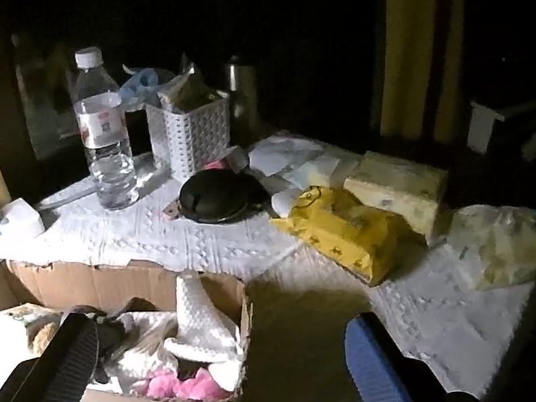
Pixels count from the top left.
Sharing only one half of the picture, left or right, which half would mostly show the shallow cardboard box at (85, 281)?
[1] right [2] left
[2] left
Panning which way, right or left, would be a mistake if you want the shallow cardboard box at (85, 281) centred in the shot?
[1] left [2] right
[2] right
